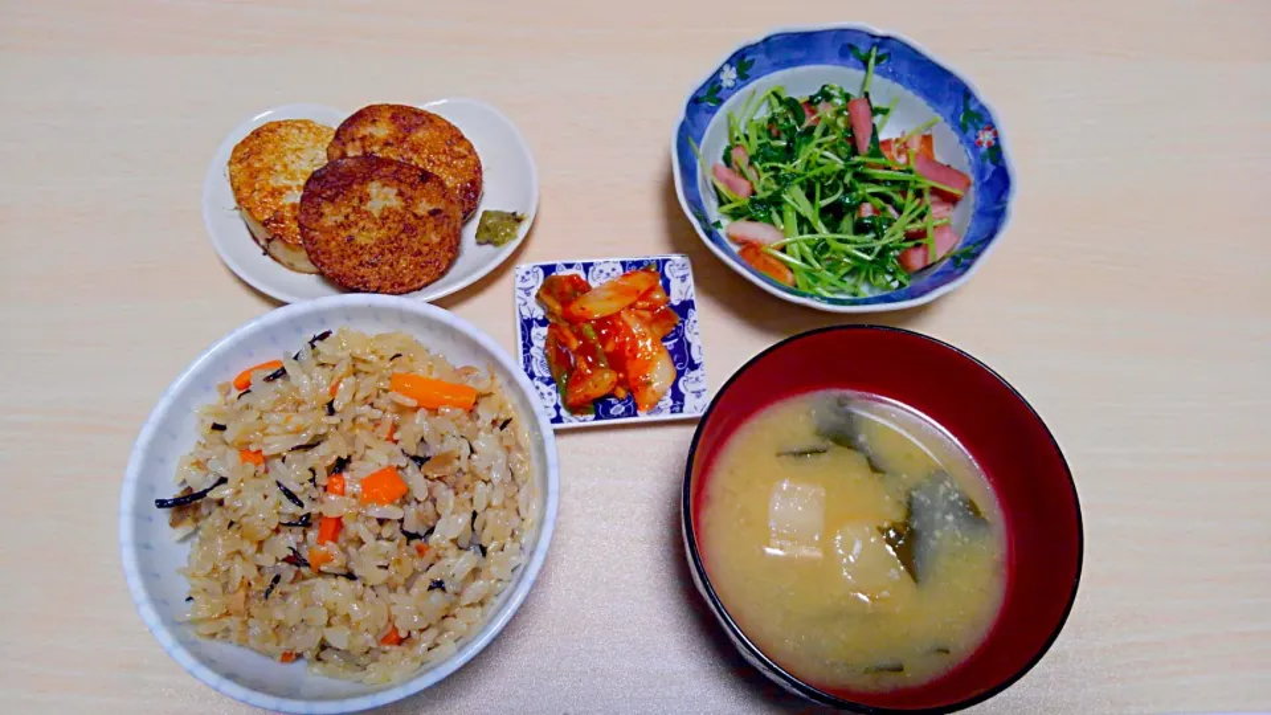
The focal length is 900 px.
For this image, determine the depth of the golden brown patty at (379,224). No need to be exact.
36 cm

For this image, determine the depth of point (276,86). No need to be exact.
41 cm

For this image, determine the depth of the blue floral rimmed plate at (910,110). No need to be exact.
39 cm

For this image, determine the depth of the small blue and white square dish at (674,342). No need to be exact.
35 cm

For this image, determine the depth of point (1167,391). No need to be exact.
37 cm

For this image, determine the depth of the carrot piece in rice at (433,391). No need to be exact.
30 cm

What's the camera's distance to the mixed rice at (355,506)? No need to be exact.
28 cm

